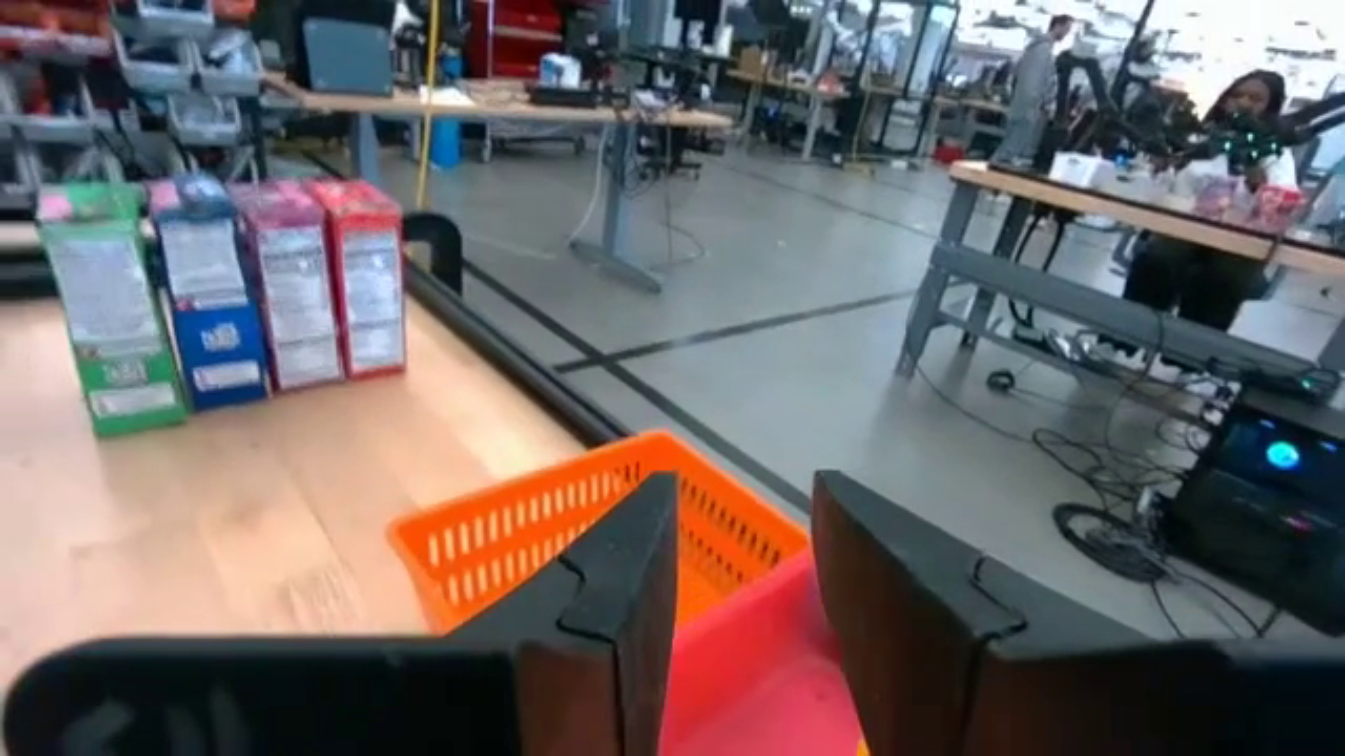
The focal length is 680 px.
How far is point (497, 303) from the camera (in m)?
2.740
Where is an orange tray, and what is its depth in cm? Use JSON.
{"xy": [473, 544], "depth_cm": 29.8}
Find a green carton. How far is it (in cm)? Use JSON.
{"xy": [87, 211], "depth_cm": 34.0}
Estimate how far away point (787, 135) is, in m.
6.129
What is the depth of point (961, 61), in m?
5.326
